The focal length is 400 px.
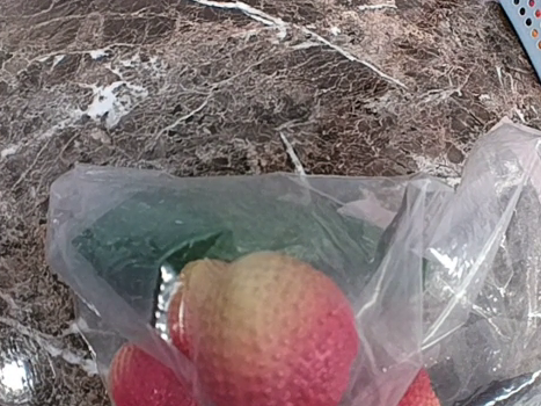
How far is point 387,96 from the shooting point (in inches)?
9.78

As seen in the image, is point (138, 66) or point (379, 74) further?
point (379, 74)

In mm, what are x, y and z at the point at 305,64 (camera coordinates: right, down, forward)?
(22, -86, 236)

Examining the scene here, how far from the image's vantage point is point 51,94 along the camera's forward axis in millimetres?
183

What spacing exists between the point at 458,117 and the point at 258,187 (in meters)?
0.17

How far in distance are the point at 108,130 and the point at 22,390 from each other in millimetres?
130

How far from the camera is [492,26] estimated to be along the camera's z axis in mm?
337

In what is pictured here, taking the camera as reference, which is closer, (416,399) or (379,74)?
(416,399)

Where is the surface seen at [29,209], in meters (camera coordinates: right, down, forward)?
(-0.112, 0.002, 0.162)

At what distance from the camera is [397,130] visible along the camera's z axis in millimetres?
241

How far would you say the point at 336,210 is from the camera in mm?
204

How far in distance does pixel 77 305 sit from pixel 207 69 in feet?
0.47

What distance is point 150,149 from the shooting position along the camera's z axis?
0.19 meters

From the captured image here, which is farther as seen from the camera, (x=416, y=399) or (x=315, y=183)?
(x=315, y=183)

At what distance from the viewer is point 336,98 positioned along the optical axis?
0.23 metres

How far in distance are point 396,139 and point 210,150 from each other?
11.6cm

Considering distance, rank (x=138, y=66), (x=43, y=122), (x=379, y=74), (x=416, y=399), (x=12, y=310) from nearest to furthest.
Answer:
(x=416, y=399) → (x=12, y=310) → (x=43, y=122) → (x=138, y=66) → (x=379, y=74)

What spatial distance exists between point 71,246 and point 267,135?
11.4 cm

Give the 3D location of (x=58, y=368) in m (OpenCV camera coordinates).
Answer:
(-0.092, 0.070, 0.144)

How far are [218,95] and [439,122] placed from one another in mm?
152

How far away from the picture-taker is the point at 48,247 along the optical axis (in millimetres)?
159

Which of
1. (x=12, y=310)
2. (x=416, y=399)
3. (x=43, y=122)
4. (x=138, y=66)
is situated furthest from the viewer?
(x=138, y=66)

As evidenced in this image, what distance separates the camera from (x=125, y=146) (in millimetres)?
186
